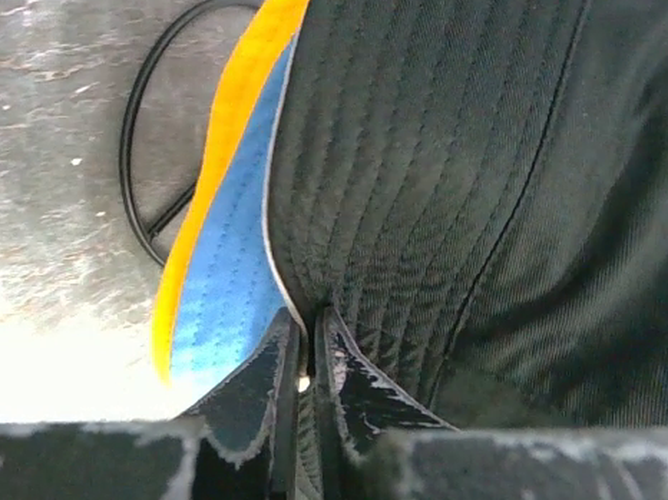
I'd like the distance from the camera to the surface at x=46, y=133. (Unit: m) Reply in plain English.
=> It's 0.198 m away.
How far does the surface at x=263, y=261 lie from the point of view of this shot in m? Reply in plain English.
=> I'd say 0.155 m.
From where this photo was taken, how far away is the surface at x=379, y=334 in m? Reply in plain English.
=> The camera is 0.161 m from the surface at x=379, y=334.
